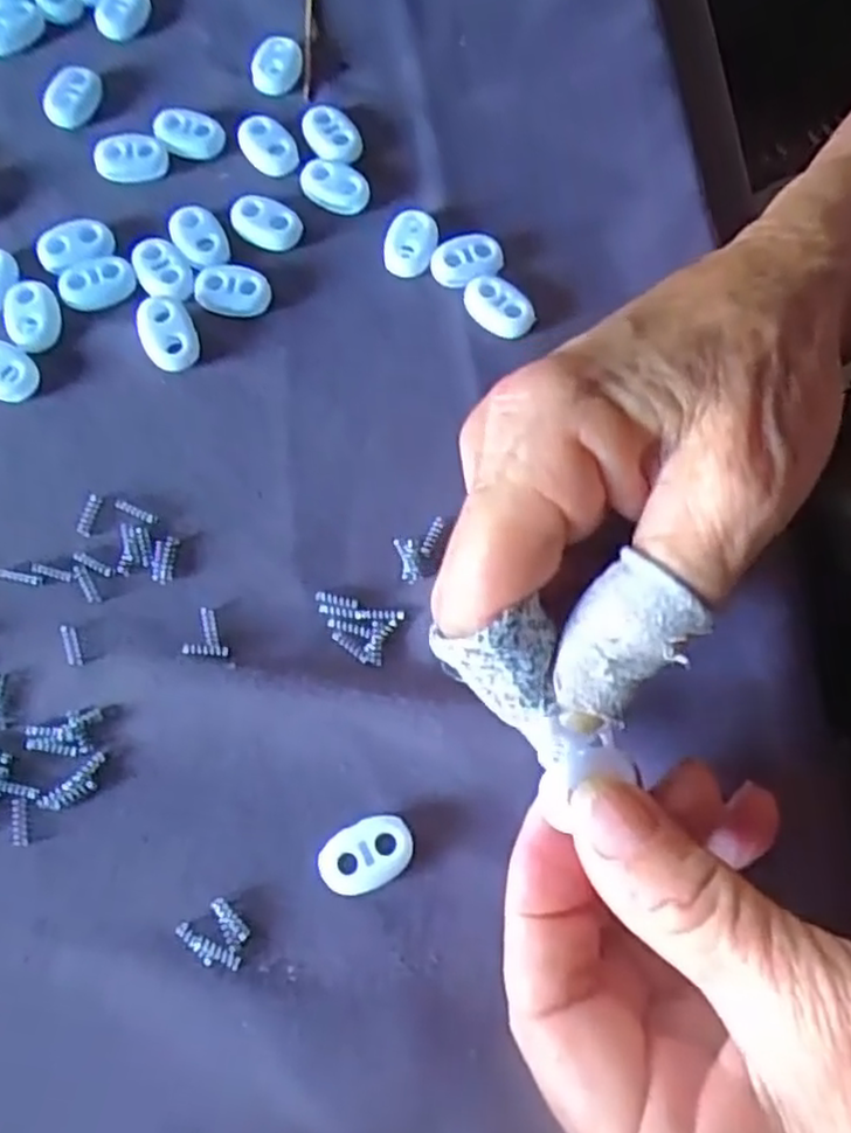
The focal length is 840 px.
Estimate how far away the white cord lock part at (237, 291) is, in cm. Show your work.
Edge pixels: (194, 292), (272, 292)
True span: about 2.3 cm
Span in pixels = 272 - 194 = 78 px
Distance from the camera = focal length * true span / span in pixels = 840 * 2.3 / 78 = 24.8 cm
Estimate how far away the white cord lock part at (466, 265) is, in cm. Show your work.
Edge pixels: (430, 261), (504, 261)
True span: about 2.3 cm
Span in pixels = 504 - 430 = 74 px
Distance from the camera = focal length * true span / span in pixels = 840 * 2.3 / 74 = 26.1 cm
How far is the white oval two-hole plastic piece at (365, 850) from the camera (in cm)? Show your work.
Edge pixels: (320, 878), (411, 833)
True span: about 2.5 cm
Span in pixels = sqrt((411 - 320)^2 + (878 - 833)^2) = 102 px
Distance from the camera = focal length * true span / span in pixels = 840 * 2.5 / 102 = 20.6 cm
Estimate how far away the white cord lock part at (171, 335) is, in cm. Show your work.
Edge pixels: (168, 298), (168, 372)
True span: about 2.2 cm
Span in pixels = 372 - 298 = 74 px
Distance from the camera = focal length * true span / span in pixels = 840 * 2.2 / 74 = 25.0 cm
